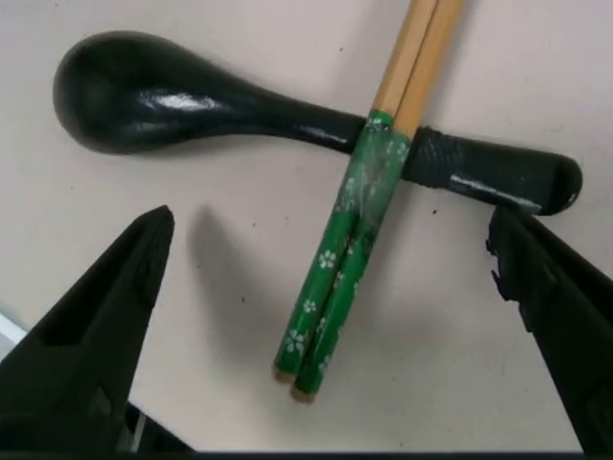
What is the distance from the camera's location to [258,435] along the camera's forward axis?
0.459ft

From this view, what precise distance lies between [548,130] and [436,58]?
42 millimetres

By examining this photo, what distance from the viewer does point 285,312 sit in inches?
5.41

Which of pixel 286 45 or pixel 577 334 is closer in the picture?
pixel 577 334

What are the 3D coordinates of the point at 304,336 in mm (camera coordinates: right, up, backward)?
(-1, -30, -116)

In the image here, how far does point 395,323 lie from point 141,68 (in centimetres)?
11.3

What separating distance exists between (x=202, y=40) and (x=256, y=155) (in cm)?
4.3

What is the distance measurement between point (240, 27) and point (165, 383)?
0.404 ft

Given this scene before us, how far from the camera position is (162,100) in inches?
4.95

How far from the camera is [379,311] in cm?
13.5

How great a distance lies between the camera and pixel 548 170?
0.12 metres

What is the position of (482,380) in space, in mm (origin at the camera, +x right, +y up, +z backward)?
(56, -48, -132)

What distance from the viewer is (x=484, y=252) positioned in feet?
0.43

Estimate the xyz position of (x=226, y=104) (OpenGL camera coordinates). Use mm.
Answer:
(-24, 38, -125)

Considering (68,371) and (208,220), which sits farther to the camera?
(208,220)

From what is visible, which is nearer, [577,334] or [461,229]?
[577,334]

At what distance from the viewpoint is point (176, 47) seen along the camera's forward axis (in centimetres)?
13.1

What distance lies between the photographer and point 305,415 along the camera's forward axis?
13.8cm

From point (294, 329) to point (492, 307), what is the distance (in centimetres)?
6.3

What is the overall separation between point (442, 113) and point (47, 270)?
14.5cm

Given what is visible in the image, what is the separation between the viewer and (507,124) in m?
0.13
